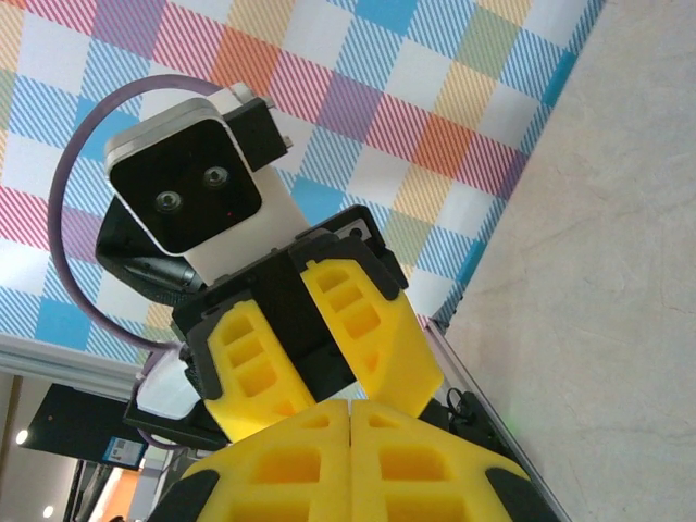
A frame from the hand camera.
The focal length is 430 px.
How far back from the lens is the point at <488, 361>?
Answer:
Looks like 62.3cm.
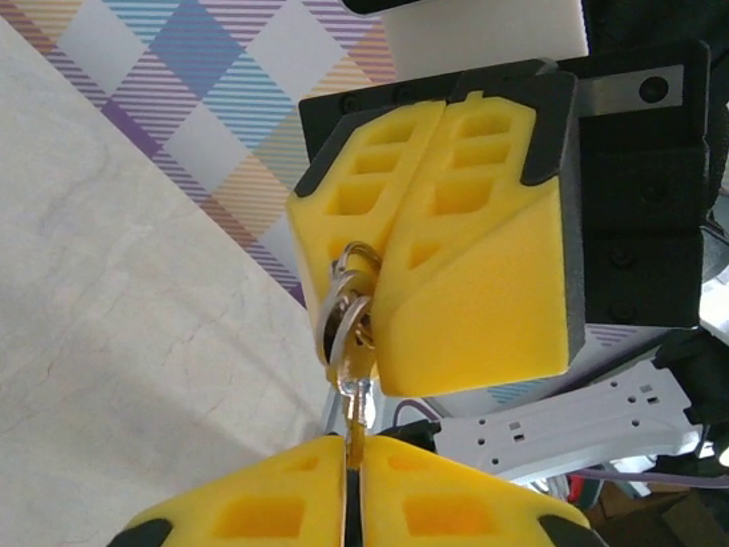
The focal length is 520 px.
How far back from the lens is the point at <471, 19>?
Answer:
Looks like 12.9cm.
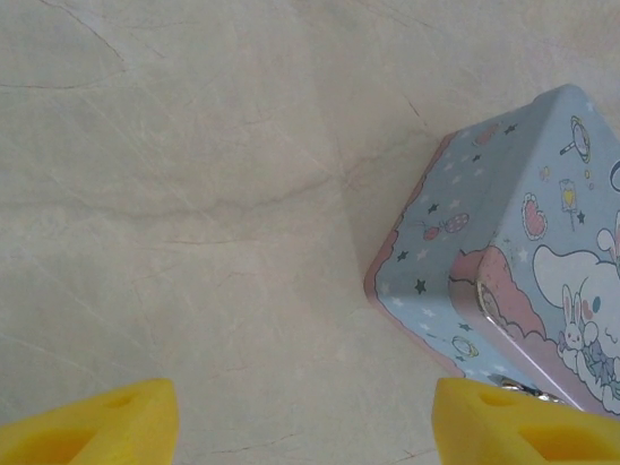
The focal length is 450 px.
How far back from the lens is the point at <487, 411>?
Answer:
Looks like 7.3cm.
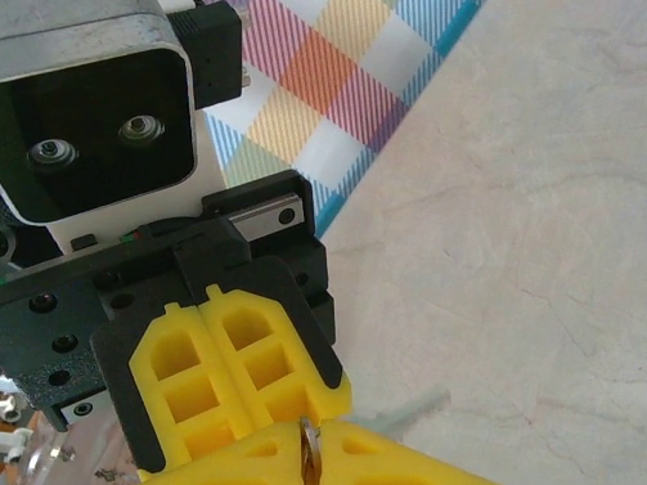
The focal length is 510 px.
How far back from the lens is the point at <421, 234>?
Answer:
Looks like 59.0cm.
